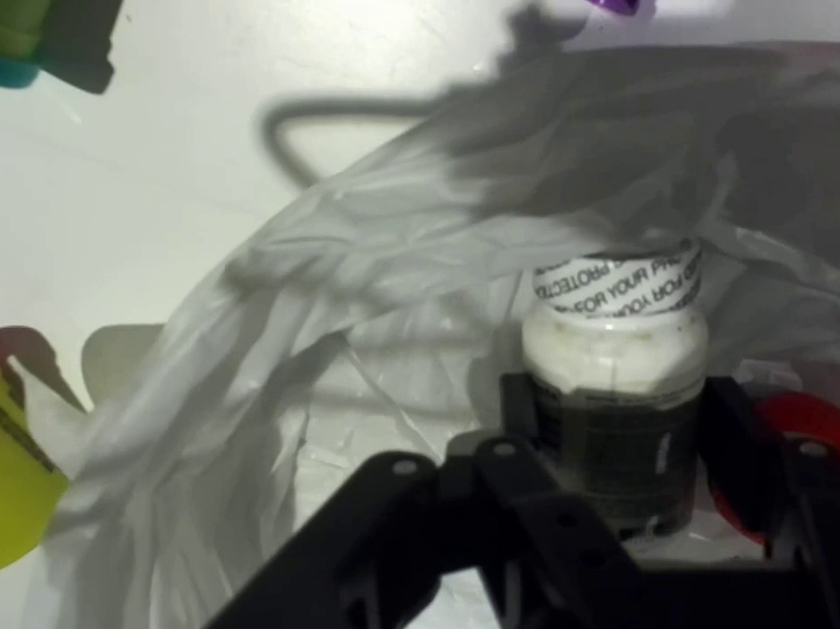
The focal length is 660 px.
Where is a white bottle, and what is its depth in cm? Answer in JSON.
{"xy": [615, 330], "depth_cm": 14.9}
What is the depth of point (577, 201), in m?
0.150
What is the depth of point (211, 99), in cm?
17.4
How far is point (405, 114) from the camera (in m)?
0.174
